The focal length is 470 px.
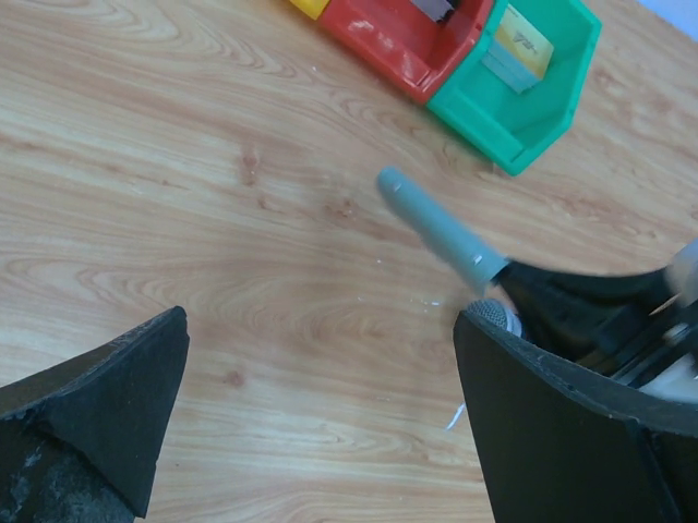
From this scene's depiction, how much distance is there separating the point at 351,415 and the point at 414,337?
92mm

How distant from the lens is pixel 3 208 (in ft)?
0.992

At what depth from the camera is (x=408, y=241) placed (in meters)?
0.443

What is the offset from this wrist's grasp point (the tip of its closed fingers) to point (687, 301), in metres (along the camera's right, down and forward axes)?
(0.126, -0.005, 0.018)

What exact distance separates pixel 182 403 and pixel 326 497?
138 millimetres

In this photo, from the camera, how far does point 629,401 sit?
85mm

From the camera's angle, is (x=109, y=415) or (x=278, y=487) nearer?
(x=109, y=415)

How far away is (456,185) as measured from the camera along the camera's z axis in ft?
1.574

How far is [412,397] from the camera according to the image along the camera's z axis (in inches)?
16.55

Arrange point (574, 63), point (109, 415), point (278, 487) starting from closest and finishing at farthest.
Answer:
point (109, 415), point (278, 487), point (574, 63)

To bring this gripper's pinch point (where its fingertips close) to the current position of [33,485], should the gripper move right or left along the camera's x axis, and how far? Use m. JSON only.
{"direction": "left", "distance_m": 0.039}

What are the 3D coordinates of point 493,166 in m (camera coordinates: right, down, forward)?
(0.152, -0.101, 0.507)

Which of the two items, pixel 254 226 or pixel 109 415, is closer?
pixel 109 415

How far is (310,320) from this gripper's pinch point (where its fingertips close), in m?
0.242

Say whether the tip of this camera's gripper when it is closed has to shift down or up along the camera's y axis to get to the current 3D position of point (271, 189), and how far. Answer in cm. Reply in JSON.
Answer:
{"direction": "up", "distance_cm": 7.9}

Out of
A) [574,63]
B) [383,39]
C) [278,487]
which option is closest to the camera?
[278,487]

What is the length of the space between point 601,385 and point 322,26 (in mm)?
400

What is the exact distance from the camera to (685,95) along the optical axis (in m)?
0.695

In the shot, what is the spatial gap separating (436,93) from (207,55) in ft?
0.665

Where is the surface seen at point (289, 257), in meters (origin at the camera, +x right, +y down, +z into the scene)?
(-0.049, -0.003, 0.389)

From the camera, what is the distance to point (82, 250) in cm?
32.0

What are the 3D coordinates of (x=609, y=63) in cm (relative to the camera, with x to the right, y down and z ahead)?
(33.6, -25.6, 62.5)

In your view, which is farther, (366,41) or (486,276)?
(366,41)

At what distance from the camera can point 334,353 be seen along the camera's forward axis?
1.290ft

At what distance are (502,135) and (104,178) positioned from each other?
1.150ft

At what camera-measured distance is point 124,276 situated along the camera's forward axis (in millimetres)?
330

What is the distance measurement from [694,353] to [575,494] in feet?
0.432
